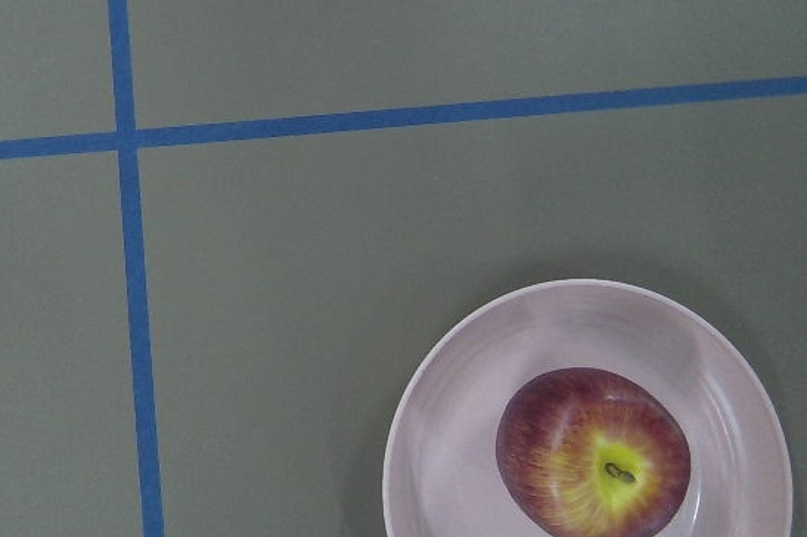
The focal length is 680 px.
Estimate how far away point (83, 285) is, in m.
0.363
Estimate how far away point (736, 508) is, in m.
0.350
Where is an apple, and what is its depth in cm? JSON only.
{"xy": [592, 455], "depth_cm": 29.1}
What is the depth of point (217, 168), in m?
0.372
